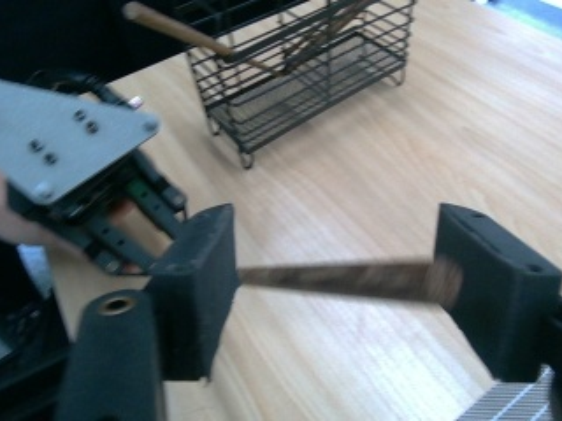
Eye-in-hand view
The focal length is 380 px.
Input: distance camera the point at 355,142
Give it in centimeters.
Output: 37 centimeters.
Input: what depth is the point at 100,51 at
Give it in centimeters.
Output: 117 centimeters.
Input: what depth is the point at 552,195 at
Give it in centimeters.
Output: 31 centimeters.
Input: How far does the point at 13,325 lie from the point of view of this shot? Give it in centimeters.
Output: 42 centimeters.
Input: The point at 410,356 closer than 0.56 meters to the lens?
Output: Yes.
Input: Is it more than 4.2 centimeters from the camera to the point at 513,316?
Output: Yes.
